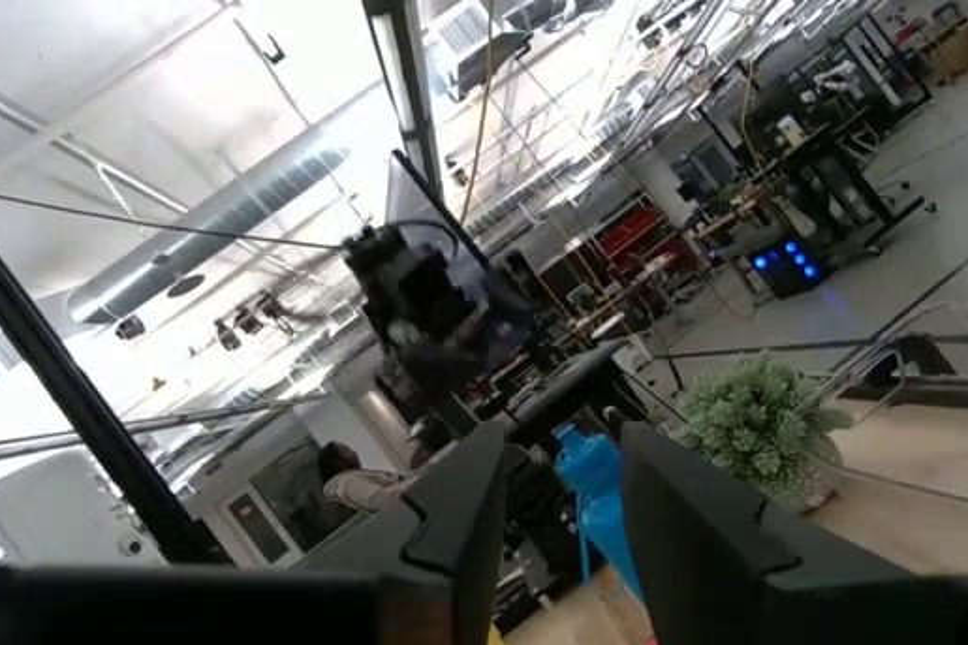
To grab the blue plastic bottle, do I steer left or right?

Right.

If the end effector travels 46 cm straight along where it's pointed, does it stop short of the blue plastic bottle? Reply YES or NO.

NO.

